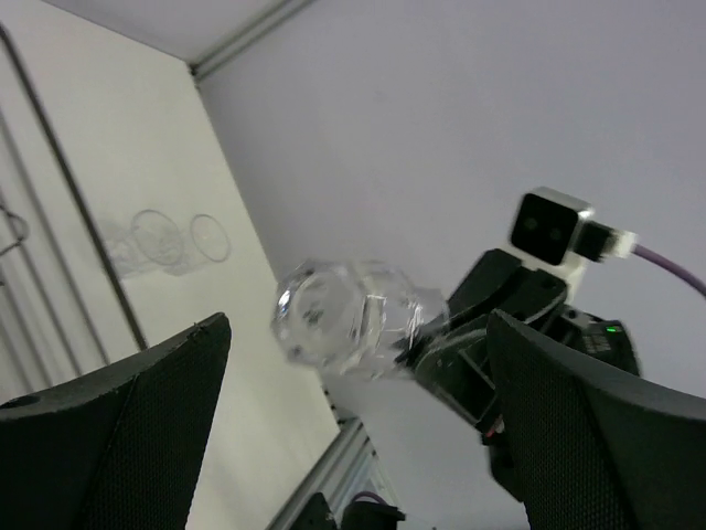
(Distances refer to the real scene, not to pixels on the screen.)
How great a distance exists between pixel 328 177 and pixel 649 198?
1.636ft

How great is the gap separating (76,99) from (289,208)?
371 millimetres

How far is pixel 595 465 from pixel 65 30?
702 millimetres

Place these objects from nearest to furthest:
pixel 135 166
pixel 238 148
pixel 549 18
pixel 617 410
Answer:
pixel 617 410 → pixel 135 166 → pixel 549 18 → pixel 238 148

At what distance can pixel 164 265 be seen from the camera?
53.5 centimetres

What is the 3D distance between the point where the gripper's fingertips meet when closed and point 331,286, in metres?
0.027

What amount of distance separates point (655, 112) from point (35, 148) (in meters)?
0.762

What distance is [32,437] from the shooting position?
61 mm

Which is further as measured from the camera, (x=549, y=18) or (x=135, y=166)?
(x=549, y=18)

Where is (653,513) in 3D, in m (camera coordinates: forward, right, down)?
(0.067, 0.046, 0.039)

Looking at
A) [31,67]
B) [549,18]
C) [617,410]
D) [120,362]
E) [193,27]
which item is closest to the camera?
[617,410]

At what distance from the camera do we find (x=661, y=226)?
60.7 centimetres

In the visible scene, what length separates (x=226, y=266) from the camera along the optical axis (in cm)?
64.4

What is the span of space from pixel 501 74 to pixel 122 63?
55.2 cm

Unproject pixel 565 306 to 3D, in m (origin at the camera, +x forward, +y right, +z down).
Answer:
(0.263, 0.126, 0.024)

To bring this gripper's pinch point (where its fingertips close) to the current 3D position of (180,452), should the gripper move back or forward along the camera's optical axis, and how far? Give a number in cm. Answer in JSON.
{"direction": "back", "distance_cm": 4.1}

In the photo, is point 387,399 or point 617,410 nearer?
point 617,410

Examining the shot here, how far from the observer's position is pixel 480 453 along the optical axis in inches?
29.95

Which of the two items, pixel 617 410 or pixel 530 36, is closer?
pixel 617 410

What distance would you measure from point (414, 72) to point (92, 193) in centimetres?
50.1

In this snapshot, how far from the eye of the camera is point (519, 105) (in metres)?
0.649

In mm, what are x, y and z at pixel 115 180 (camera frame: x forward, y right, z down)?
(518, -295, -104)

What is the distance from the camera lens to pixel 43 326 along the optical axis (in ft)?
1.260

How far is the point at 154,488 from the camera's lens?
96 mm

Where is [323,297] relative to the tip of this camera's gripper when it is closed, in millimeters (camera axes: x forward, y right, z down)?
(23, -12, -6)

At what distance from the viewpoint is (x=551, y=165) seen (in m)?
0.646

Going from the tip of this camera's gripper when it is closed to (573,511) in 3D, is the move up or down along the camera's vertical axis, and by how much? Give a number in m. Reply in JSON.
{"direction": "down", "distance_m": 0.032}
